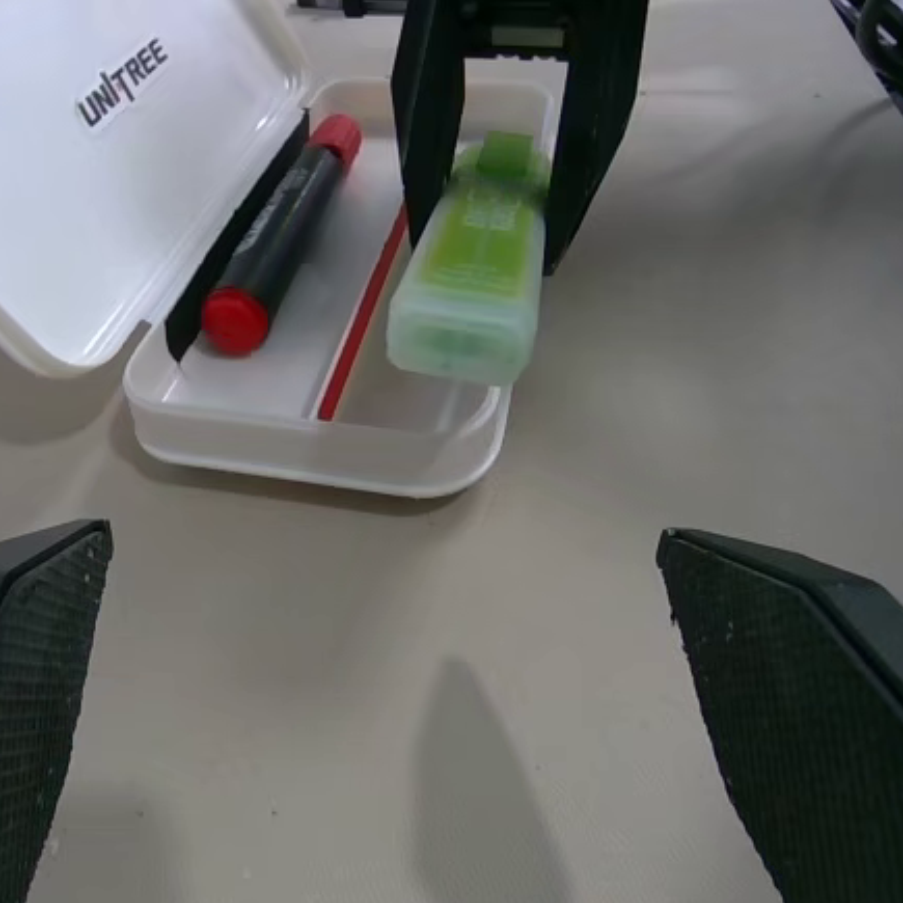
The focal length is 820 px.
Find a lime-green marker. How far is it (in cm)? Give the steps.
Pixel: (470, 289)
Edges: (417, 245), (540, 265)
Apparent span = √((540 − 417)² + (265 − 245)²) = 125 px
Physical span ≈ 2.4 cm
Distance = focal length × physical span ÷ apparent span = 820 × 2.4 ÷ 125 = 15.7 cm
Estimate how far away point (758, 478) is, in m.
0.18
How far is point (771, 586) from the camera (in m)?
0.08
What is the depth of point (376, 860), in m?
0.13
